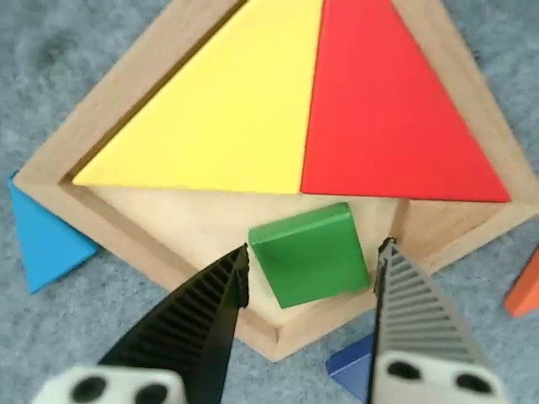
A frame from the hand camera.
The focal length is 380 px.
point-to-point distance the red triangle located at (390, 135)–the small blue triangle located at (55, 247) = 4.4 inches
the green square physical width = 1.3 inches
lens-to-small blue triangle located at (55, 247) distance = 4.9 inches
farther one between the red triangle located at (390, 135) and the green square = the green square
